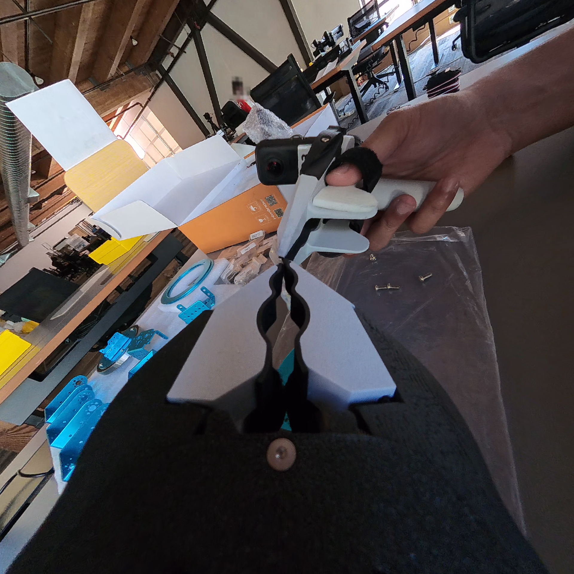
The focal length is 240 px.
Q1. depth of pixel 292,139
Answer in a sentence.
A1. The distance from the camera to pixel 292,139 is 0.250 m.

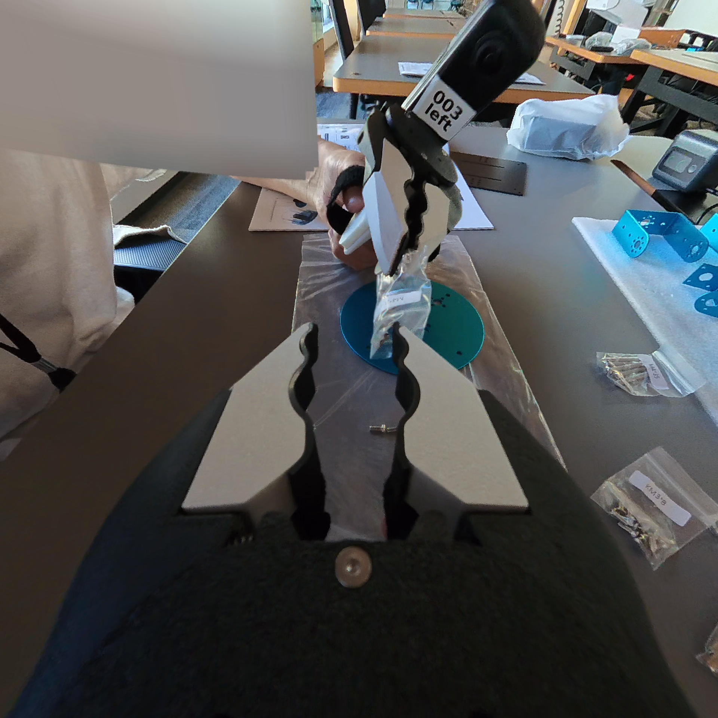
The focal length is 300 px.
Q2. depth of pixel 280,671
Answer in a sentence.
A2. The distance from the camera to pixel 280,671 is 0.040 m.

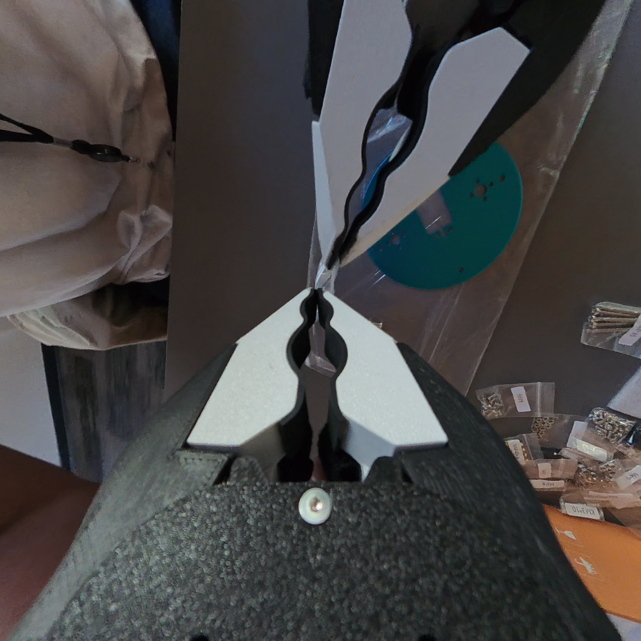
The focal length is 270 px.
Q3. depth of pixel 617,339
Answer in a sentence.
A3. The distance from the camera to pixel 617,339 is 0.217 m.

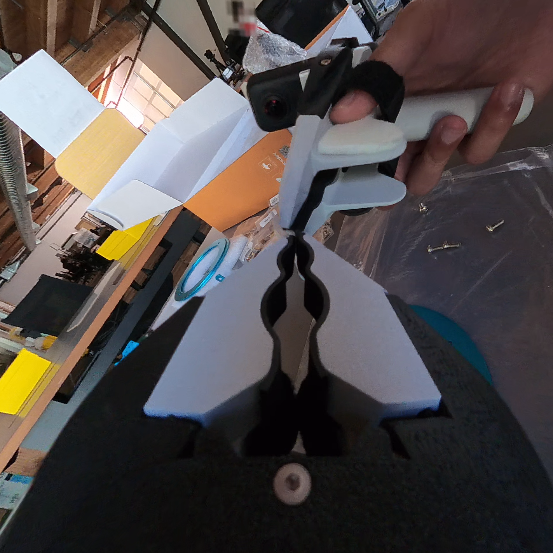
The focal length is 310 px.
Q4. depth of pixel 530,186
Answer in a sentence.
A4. The distance from the camera to pixel 530,186 is 0.176 m.

